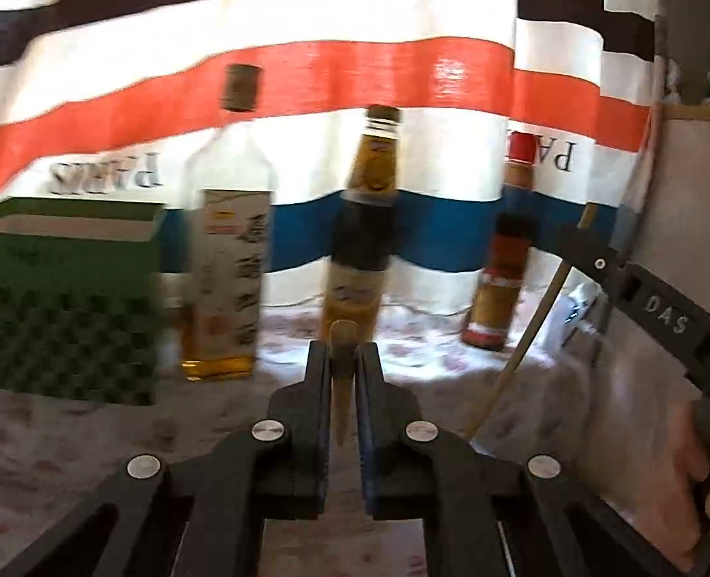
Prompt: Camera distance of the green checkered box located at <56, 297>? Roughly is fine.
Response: about 215 millimetres

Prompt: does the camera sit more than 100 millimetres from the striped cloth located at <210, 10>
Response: yes

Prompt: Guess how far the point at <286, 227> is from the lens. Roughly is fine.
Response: about 349 millimetres

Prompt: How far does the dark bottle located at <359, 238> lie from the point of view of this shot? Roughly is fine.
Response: about 351 millimetres

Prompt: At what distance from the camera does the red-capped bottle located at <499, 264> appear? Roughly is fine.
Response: about 429 millimetres

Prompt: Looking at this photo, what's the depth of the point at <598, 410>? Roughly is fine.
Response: about 457 millimetres

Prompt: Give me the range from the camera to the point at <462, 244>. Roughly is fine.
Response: about 343 millimetres

